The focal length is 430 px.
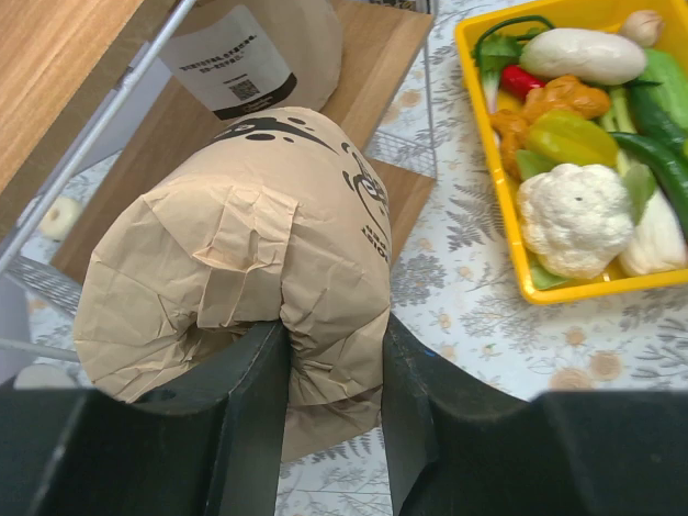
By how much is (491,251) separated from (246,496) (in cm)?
46.7

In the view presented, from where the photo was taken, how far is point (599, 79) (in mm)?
488

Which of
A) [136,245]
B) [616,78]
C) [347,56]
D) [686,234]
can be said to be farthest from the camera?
[616,78]

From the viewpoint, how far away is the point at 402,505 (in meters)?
0.091

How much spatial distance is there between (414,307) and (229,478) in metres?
0.447

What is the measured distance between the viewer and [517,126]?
20.01 inches

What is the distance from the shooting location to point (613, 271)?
1.465ft

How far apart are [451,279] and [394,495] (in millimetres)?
416

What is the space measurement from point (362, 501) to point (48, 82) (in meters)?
0.455

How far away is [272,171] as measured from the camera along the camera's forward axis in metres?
0.117

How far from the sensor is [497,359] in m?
0.462

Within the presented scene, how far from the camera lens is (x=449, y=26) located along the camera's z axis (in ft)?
2.050

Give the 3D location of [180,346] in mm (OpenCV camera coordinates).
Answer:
(-47, 25, 121)

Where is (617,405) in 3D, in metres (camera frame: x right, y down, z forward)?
(0.021, 0.011, 0.033)

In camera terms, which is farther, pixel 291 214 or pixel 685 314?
pixel 685 314

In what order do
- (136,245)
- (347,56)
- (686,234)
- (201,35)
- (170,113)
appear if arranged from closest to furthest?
1. (136,245)
2. (201,35)
3. (347,56)
4. (170,113)
5. (686,234)

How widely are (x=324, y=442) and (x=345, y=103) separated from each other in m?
0.235

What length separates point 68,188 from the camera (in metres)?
0.693

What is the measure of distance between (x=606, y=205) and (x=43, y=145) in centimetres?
43.5

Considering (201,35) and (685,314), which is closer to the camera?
(201,35)

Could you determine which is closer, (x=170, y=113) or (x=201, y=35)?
(x=201, y=35)

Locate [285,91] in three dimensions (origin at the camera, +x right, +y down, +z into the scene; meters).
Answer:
(-0.037, -0.105, 0.272)

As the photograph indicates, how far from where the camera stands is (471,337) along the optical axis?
0.475 metres
